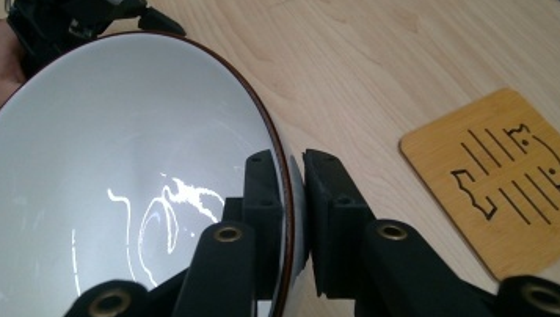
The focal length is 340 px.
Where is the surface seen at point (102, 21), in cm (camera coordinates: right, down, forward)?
(-13.0, -10.1, 24.1)

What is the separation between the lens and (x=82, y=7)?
0.220m

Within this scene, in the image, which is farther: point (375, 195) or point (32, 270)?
point (375, 195)

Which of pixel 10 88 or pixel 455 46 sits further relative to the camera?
pixel 455 46

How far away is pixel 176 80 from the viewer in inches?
5.60

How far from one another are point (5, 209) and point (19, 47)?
151mm

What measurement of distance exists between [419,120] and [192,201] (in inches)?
9.21

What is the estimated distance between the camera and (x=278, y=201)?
77mm

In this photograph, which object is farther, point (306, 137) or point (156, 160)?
point (306, 137)

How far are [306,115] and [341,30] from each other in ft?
0.372

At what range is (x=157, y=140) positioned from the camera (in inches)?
6.65

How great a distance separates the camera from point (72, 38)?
0.761ft

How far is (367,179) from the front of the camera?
0.290m

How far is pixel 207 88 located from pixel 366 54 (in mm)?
254

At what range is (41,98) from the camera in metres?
0.149

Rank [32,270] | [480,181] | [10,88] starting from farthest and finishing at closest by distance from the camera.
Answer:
[480,181], [10,88], [32,270]

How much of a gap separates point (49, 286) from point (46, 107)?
0.282 ft

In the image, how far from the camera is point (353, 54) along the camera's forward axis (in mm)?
347

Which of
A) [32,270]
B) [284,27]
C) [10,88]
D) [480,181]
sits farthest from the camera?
[284,27]

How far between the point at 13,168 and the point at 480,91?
1.237 ft

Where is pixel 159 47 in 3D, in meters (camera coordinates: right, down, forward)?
(-0.047, -0.043, 0.128)

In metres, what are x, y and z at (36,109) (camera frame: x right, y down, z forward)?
(-0.113, -0.023, 0.151)

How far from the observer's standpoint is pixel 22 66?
250 millimetres
